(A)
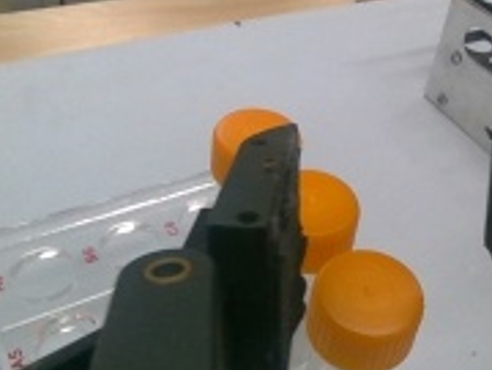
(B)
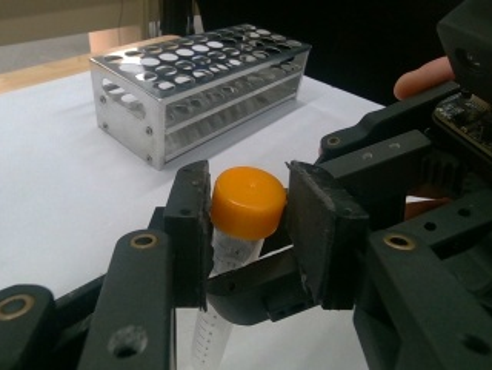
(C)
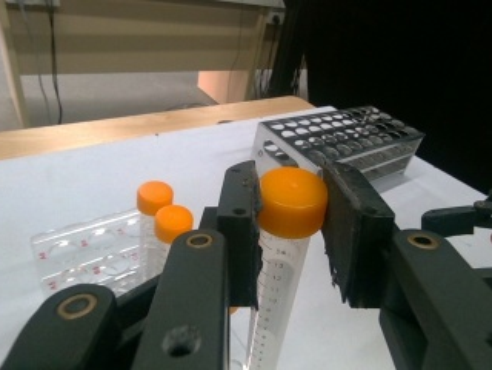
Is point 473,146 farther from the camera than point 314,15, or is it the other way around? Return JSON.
{"result": "point 314,15"}
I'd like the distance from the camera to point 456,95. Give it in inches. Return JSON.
{"result_in": 40.6}
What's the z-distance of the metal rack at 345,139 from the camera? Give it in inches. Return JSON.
{"result_in": 16.3}
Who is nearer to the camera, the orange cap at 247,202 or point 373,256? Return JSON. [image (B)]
{"result": "point 373,256"}
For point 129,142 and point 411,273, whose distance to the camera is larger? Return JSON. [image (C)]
{"result": "point 129,142"}
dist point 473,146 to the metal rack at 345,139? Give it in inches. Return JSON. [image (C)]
{"result_in": 33.2}
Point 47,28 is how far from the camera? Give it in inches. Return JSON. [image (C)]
{"result_in": 50.0}
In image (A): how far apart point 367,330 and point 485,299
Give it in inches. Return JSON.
{"result_in": 7.0}
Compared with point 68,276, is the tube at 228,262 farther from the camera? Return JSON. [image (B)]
{"result": false}
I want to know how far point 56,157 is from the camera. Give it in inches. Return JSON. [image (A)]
{"result_in": 12.3}
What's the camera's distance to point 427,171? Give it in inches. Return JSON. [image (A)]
{"result_in": 12.5}
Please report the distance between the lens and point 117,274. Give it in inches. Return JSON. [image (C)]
{"result_in": 8.2}
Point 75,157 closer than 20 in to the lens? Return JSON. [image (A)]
{"result": true}
